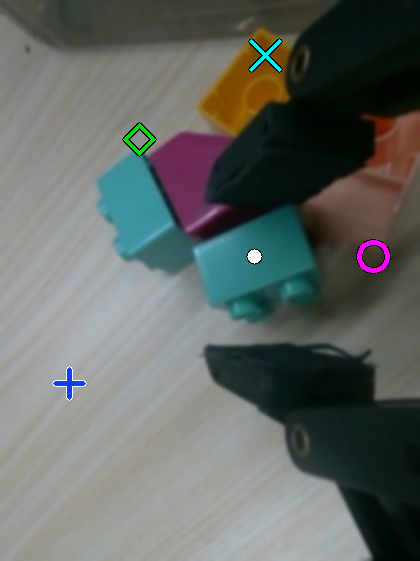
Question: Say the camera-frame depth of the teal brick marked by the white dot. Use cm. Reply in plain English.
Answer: Along the camera's viewing axis, the teal brick marked by the white dot is 10.6 cm out.

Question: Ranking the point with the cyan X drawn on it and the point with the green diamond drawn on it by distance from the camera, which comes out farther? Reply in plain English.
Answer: Of the point with the cyan X drawn on it and the point with the green diamond drawn on it, the one with the larger depth is the point with the green diamond drawn on it.

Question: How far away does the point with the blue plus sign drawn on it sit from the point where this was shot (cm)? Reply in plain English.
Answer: Looking through the camera, the point with the blue plus sign drawn on it is about 16.1 cm away.

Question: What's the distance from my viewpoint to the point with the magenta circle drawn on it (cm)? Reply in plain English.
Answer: The point with the magenta circle drawn on it is at a depth of 12.4 cm.

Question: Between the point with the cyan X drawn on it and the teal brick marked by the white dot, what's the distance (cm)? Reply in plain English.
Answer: Measured point to point, the point with the cyan X drawn on it and the teal brick marked by the white dot are 7.1 cm apart.

